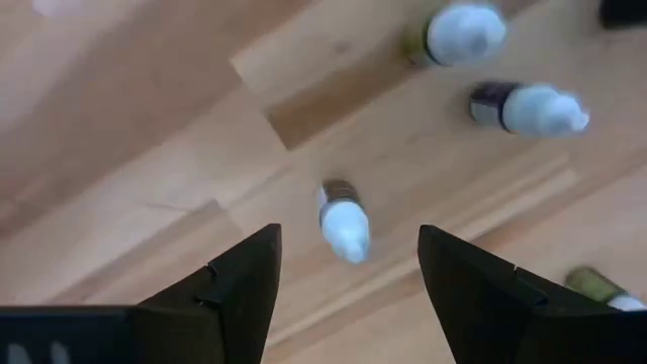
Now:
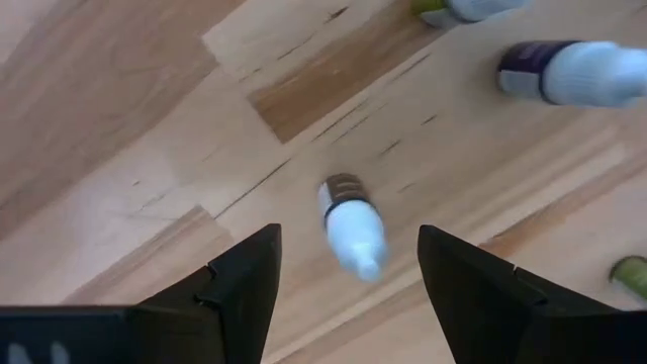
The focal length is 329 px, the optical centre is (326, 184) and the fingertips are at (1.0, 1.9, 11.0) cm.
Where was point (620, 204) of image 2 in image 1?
[574, 220]
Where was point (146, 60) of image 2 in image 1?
[183, 75]
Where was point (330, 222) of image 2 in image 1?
[324, 219]
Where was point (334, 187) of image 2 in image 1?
[329, 189]
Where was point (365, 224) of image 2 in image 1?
[355, 222]
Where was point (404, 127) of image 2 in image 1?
[391, 143]
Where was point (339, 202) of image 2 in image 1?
[333, 202]
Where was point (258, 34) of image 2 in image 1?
[276, 61]
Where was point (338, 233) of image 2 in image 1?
[331, 228]
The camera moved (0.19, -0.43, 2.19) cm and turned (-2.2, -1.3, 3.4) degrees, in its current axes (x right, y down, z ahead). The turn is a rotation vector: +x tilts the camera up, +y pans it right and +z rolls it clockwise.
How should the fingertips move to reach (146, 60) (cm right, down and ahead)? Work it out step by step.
In image 1: (183, 75)
Lens distortion: small
Corrected for the turn = (183, 75) rotated by (2.2, 1.3, -3.4) degrees = (183, 70)
Disparity in x = 183 - 146 = 37 px
Pixels from centre = 183 - 326 = -143 px
Depth = (focal length * move right - pixels from centre * move ahead) / disparity = (329 * 0.19 - (-143) * 2.19) / 37 = (62.51 - (-313.17)) / 37 = 375.68 / 37 = 10.2 cm
Right of the camera = (x - centre x) * depth / focal length = (146 - 326) * 10.2 / 329 = -5.6 cm
Down from the camera = (y - centre y) * depth / focal length = (60 - 184) * 10.2 / 329 = -3.8 cm
From the fingertips = (right, down, depth) - fingertips = (-5.6, -3.8, 10.2) - (1.0, 1.9, 11.0) = (-6.6, -5.7, -0.8) cm
Between the fingers? no
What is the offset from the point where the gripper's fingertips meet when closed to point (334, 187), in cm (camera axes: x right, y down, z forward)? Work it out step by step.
In image 1: (329, 189)
Lens distortion: small, but the shift is too small to rely on once the turn is undone
Estimated depth: about 11.6 cm
Right of the camera = (x - centre x) * depth / focal length = (334 - 326) * 11.6 / 329 = 0.3 cm
Down from the camera = (y - centre y) * depth / focal length = (187 - 184) * 11.6 / 329 = 0.1 cm
From the fingertips = (right, down, depth) - fingertips = (0.3, 0.1, 11.6) - (1.0, 1.9, 11.0) = (-0.7, -1.8, 0.6) cm
Between the fingers? maybe
